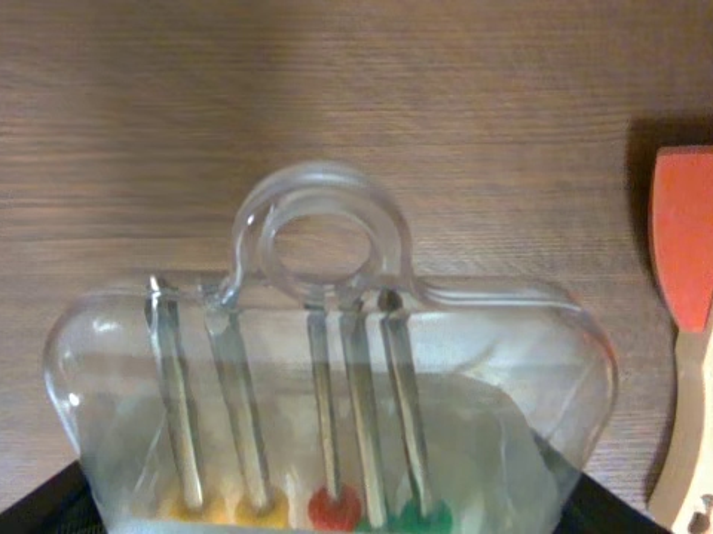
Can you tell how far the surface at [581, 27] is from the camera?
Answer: Around 0.174 m.
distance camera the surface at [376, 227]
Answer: Around 0.185 m.
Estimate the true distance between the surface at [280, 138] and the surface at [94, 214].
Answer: Around 0.076 m.
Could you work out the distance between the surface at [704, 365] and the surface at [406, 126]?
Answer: Around 0.153 m.
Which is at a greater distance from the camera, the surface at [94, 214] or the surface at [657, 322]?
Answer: The surface at [657, 322].
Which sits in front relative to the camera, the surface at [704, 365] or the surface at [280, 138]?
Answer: The surface at [280, 138].
